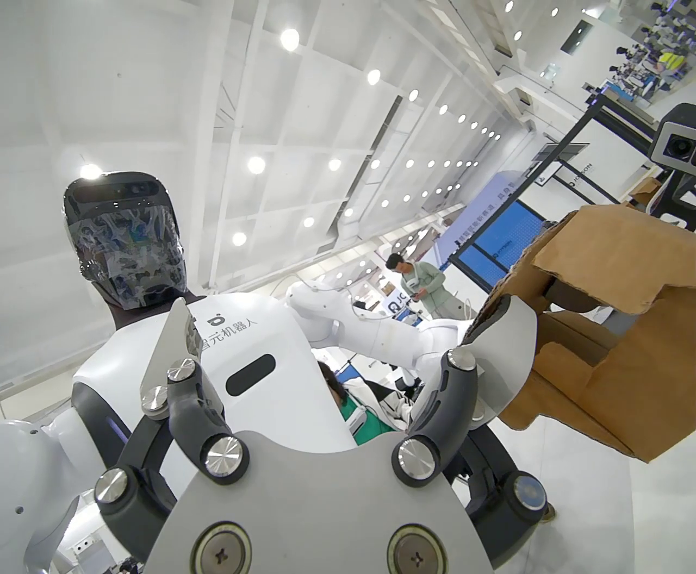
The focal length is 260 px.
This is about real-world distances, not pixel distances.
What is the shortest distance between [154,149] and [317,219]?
281.9 centimetres

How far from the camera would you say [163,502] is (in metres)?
0.066

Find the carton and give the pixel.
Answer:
(597, 347)

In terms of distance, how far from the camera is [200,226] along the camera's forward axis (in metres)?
3.536

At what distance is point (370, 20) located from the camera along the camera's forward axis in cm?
293.4

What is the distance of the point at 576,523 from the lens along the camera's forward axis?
2.814 ft

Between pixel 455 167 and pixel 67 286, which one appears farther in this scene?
pixel 455 167

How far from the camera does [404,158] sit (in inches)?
206.64

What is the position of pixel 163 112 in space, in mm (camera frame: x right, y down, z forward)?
(-1643, -1763, 2563)

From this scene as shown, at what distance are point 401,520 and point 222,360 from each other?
0.277 m

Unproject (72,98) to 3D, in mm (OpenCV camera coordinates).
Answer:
(-2174, -1632, 2093)

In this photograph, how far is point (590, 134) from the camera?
8.969 ft

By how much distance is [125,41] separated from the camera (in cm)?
202.2

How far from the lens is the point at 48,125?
6.945 feet

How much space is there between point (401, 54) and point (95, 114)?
3.844 m

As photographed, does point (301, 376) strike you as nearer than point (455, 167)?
Yes

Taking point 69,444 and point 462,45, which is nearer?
point 69,444

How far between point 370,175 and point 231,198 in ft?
8.986
